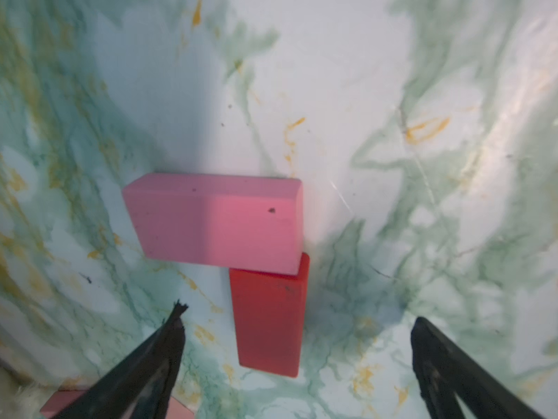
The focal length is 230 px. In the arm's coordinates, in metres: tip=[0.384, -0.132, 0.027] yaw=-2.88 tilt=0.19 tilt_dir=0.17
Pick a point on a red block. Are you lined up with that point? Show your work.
Red block: at (268, 318)
Going straight down, the gripper lands at: (293, 327)
Offset right in the picture ≈ -0.010 m
Offset up in the picture ≈ 0.003 m
Picture right, in the arm's axes = (cos(yaw), sin(yaw)) = (cos(-2.88), sin(-2.88)) = (-0.966, -0.259)
Picture up, in the arm's axes = (-sin(yaw), cos(yaw)) = (0.259, -0.966)
Move = offset right · picture right + offset up · picture up = -0.010 · (-0.966, -0.259) + 0.003 · (0.259, -0.966) = (0.010, 0.000) m
Goal = tip + move = (0.384, -0.132) + (0.010, 0.000) = (0.394, -0.132) m
Length of the move = √(0.010² + 0.000²) = 0.010 m
Lined up (within 0.02 m)? 0.010 < 0.02, so yes
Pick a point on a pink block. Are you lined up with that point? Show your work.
Pink block: at (215, 221)
Going straight down, the gripper lands at: (293, 327)
Offset right in the picture ≈ -0.026 m
Offset up in the picture ≈ 0.046 m
Picture right, in the arm's axes = (cos(yaw), sin(yaw)) = (cos(-2.88), sin(-2.88)) = (-0.966, -0.259)
Picture up, in the arm's axes = (-sin(yaw), cos(yaw)) = (0.259, -0.966)
Move = offset right · picture right + offset up · picture up = -0.026 · (-0.966, -0.259) + 0.046 · (0.259, -0.966) = (0.037, -0.038) m
Goal = tip + move = (0.384, -0.132) + (0.037, -0.038) = (0.421, -0.170) m
Length of the move = √(0.037² + (-0.038)²) = 0.053 m
Lined up (within 0.02 m)? 0.053 ≥ 0.02, so no
